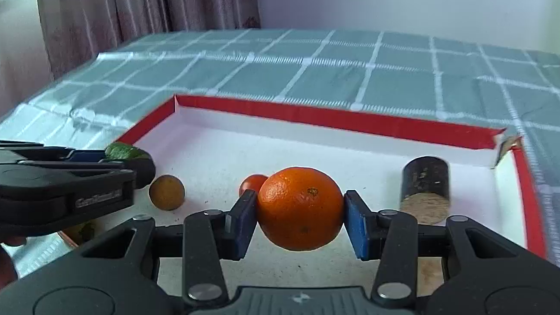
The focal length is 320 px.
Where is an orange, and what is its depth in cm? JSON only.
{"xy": [300, 208], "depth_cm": 12.1}
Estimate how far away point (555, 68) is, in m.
0.403
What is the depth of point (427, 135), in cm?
24.1
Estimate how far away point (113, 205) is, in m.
0.132
